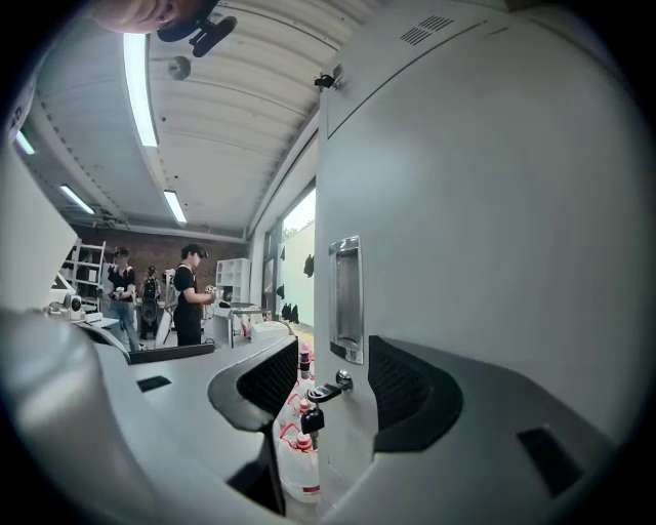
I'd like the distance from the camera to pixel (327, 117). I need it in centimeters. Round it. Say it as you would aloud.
twenty-one centimetres
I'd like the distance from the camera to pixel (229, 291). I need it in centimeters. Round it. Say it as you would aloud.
three hundred thirty-six centimetres
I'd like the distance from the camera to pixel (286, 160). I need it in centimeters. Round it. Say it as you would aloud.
one hundred sixty-six centimetres
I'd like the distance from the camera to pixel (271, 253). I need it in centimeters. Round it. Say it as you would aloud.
three hundred twenty centimetres
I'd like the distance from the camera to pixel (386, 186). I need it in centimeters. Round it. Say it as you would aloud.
eleven centimetres
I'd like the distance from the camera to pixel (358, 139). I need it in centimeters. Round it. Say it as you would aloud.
fourteen centimetres
